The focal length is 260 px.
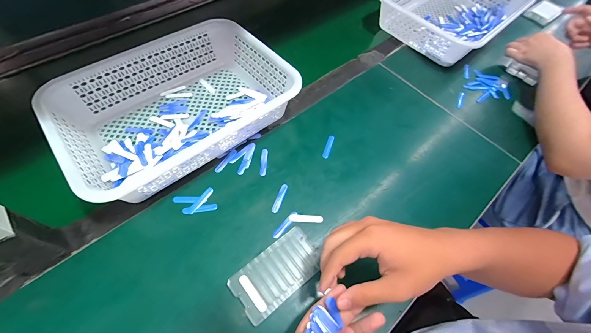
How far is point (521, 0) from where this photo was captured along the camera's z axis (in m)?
0.73

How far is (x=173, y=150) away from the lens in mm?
444

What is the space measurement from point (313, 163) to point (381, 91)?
0.25m

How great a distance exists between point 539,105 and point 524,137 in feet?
0.34

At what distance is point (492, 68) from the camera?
642 mm

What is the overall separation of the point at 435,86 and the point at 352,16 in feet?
0.98

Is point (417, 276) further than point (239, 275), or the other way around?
point (239, 275)

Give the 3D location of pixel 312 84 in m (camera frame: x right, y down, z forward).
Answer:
(0.037, -0.175, 0.565)

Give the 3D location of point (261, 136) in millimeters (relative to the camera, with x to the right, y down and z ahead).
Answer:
(-62, -55, 479)

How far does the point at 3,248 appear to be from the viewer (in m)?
0.28

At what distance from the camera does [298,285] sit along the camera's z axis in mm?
352

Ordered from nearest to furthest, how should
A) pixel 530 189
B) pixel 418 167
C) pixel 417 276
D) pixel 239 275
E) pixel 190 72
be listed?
1. pixel 417 276
2. pixel 239 275
3. pixel 418 167
4. pixel 190 72
5. pixel 530 189

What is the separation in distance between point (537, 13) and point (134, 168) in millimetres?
1116

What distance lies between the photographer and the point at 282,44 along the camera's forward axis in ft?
3.00

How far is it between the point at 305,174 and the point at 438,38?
1.447ft

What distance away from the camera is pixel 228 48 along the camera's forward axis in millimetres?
553

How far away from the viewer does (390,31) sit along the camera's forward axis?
674 mm

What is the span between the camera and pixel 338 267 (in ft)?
0.90

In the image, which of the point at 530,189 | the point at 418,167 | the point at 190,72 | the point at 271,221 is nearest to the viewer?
the point at 271,221

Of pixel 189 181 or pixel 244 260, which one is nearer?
pixel 244 260

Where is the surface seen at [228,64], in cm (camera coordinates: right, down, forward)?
(-14.5, -22.2, 57.4)

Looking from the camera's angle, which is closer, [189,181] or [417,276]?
[417,276]

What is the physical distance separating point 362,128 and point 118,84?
1.498 feet
